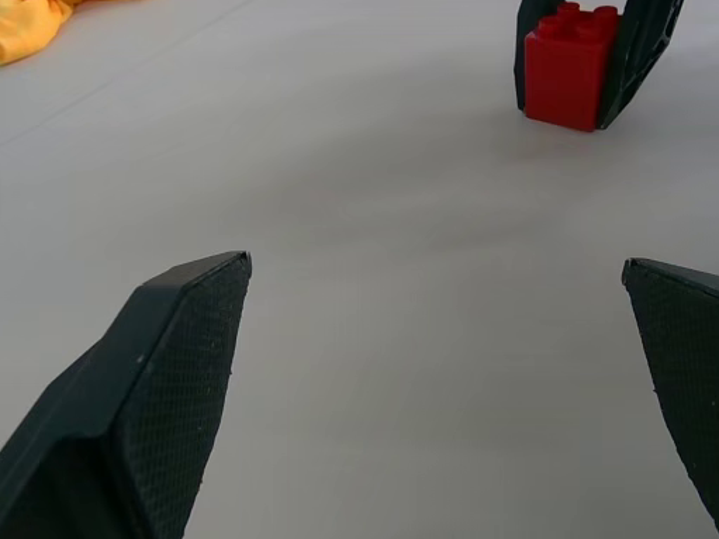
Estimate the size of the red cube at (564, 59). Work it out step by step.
Real span ~ 4.9 cm
Edge pixels: (551, 123), (577, 5)
Span in pixels = sqrt((577 - 551)**2 + (123 - 5)**2) = 121 px
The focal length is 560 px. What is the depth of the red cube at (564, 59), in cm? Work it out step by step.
Distance from the camera = focal length * real span / span in pixels = 560 * 4.9 / 121 = 22.7 cm
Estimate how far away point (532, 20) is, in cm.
24.0
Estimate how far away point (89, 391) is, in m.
0.06
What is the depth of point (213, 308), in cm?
8.3
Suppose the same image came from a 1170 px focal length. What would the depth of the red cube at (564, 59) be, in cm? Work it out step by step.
Distance from the camera = focal length * real span / span in pixels = 1170 * 4.9 / 121 = 47.4 cm
